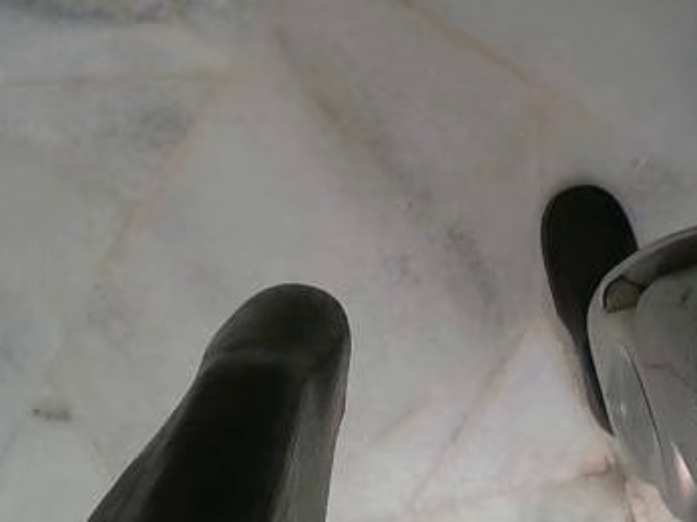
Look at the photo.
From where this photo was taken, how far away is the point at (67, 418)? Roughly 68.6 centimetres from the viewpoint.
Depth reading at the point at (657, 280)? It's about 31.9 centimetres away.
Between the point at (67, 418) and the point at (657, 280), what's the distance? 51.8 centimetres or so.
